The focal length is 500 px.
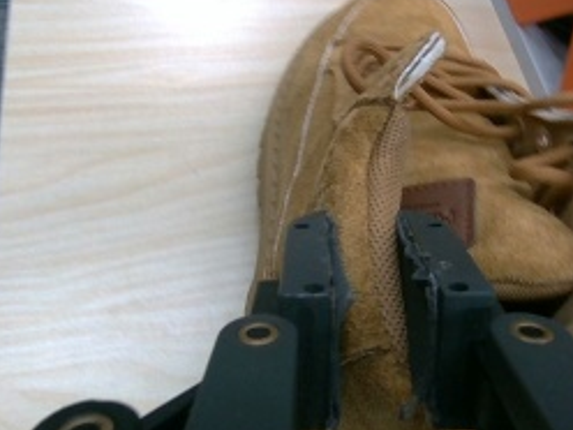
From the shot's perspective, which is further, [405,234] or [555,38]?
[555,38]

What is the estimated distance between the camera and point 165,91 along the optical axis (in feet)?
0.950

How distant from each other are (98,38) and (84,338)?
0.572ft

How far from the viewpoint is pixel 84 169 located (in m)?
0.263

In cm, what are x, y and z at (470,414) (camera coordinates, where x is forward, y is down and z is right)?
(7.8, 3.2, 3.0)

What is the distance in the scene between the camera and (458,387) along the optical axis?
0.078m

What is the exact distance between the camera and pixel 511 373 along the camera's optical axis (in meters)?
0.061

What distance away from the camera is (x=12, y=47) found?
0.957 ft

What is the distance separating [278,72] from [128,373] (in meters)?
0.188

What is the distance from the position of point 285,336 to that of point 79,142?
0.766 feet

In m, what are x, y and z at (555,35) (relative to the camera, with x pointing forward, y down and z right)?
(0.330, -0.123, 0.185)

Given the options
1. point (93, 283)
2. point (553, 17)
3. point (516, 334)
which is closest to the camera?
point (516, 334)

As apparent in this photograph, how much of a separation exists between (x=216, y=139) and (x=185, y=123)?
1.9 cm

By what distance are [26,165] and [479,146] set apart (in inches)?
8.57

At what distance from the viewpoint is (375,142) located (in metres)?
0.127

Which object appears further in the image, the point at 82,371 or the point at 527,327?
the point at 82,371

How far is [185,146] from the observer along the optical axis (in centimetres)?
27.6

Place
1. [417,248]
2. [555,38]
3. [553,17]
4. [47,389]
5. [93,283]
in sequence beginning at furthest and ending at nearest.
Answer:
[555,38] → [553,17] → [93,283] → [47,389] → [417,248]

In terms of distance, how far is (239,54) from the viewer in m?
0.308

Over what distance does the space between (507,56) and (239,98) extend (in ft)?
0.620

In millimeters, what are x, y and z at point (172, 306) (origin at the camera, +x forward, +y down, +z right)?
(239, 43, -53)

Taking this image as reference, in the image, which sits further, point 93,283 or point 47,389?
point 93,283

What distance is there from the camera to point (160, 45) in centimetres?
30.4
